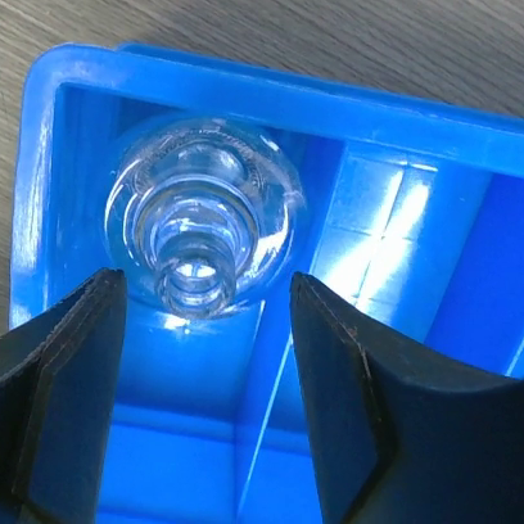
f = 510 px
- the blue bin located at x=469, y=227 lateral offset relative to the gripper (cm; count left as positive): -12
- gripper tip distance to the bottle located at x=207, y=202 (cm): 2
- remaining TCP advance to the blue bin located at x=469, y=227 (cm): 6
